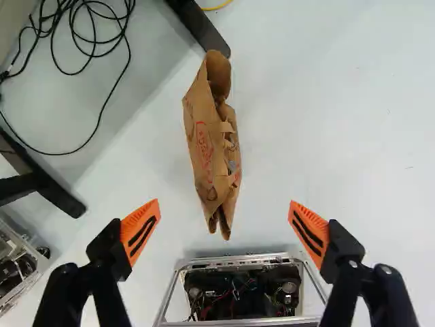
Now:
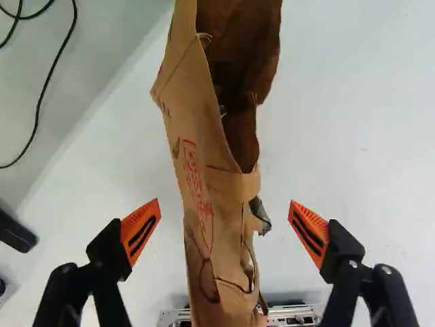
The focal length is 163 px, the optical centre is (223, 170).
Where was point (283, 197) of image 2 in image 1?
[261, 168]
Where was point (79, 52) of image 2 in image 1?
[131, 78]
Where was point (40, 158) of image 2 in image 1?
[98, 146]
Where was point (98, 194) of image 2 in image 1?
[136, 171]
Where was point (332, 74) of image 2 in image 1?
[284, 88]
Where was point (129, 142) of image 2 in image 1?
[159, 133]
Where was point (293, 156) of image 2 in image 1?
[266, 140]
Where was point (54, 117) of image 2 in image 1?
[111, 119]
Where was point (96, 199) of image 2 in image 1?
[134, 174]
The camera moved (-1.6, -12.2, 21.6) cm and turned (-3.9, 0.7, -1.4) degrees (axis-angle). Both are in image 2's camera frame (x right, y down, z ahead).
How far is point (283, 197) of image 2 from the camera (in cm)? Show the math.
Same point in image 1: (261, 168)
Lens distortion: small
With the camera's turn undone = (261, 168) rotated by (3.9, -0.7, 1.4) degrees = (259, 158)
Parallax in y = 158 - 197 = -39 px
Pixels from centre = 158 - 170 = -12 px
Depth = (focal length · move down - pixels from centre · move ahead) / parallax = (163 · (-12.2) - (-12) · 21.6) / (-39) = (-1988.6 - (-259.2)) / (-39) = -1729.4 / (-39) = 44.3 cm
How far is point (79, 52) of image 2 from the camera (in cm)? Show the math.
Same point in image 1: (131, 78)
Lens distortion: too large to triangulate
Depth by eye ≈ 35.6 cm
